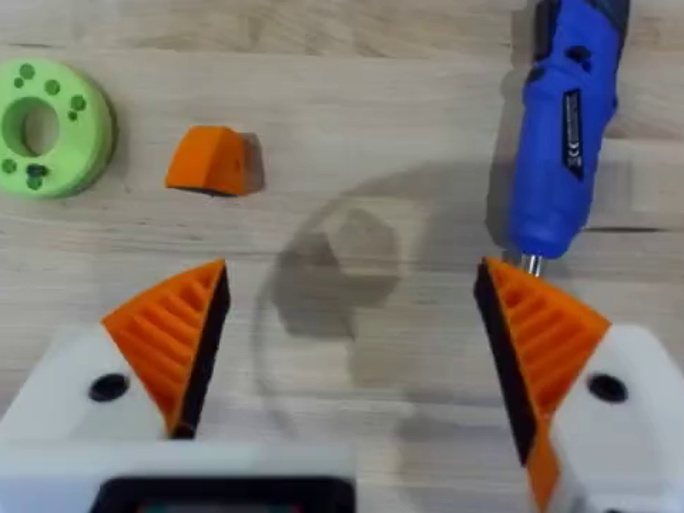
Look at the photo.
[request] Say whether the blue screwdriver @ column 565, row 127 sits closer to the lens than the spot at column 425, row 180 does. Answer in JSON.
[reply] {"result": true}
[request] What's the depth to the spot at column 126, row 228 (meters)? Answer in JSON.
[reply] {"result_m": 0.35}
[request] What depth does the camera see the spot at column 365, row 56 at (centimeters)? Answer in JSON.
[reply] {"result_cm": 34}
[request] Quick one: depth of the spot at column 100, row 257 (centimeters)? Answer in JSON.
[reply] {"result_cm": 35}
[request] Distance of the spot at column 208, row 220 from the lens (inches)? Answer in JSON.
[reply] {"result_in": 14}
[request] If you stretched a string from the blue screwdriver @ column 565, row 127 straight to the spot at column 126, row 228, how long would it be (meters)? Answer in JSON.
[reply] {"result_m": 0.28}
